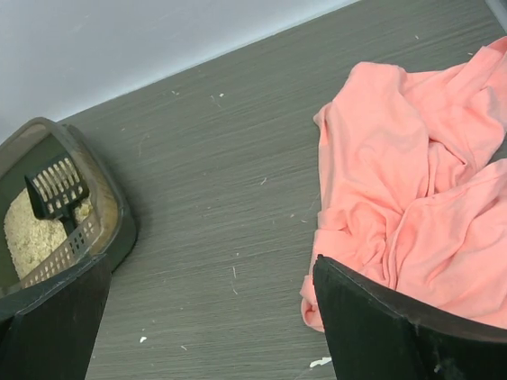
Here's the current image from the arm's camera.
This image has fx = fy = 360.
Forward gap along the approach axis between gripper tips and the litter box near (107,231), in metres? 0.217m in the pointing direction.
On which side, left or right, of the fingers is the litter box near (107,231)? Should be left.
